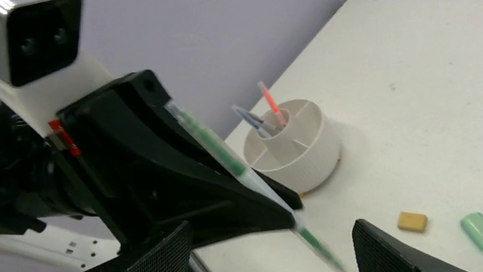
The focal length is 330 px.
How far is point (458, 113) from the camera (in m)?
0.493
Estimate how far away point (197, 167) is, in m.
0.178
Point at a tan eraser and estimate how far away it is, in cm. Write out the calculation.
Position in the image: (411, 222)
Edges: (399, 219), (426, 224)
Size in pixels = √((426 − 399)² + (224 − 219)²) = 27 px
Real size ≈ 3.4 cm
Distance = focal length × real size / size in pixels = 330 × 3.4 / 27 = 41.6 cm
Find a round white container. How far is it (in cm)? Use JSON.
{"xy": [298, 157], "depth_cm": 52.8}
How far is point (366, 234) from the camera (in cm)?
12.7
